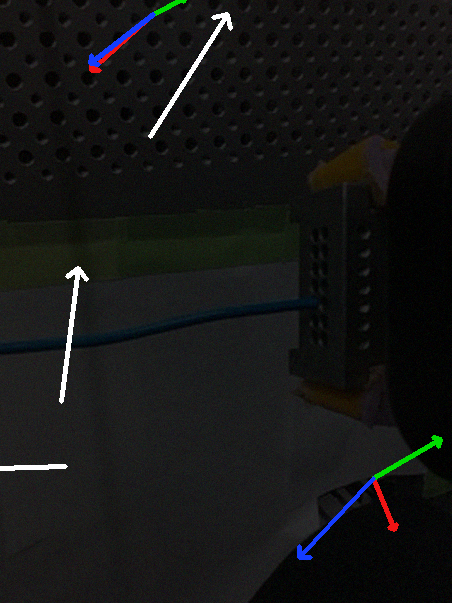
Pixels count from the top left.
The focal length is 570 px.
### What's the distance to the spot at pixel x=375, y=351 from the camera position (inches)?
4.8 inches

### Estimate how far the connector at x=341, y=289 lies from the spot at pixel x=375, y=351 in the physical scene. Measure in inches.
0.6 inches

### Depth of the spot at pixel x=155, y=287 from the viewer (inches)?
15.1 inches

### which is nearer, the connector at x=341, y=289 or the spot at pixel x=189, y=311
the connector at x=341, y=289

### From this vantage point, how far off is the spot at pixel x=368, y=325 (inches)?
4.8 inches

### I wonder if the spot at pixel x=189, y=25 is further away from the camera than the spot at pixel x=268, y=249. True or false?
false

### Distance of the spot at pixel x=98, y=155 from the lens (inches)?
13.4 inches

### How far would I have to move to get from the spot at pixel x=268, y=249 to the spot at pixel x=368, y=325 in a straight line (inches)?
11.6 inches

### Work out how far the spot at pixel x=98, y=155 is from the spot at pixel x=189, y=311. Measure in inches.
4.9 inches

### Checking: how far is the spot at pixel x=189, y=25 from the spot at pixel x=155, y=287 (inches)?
6.4 inches

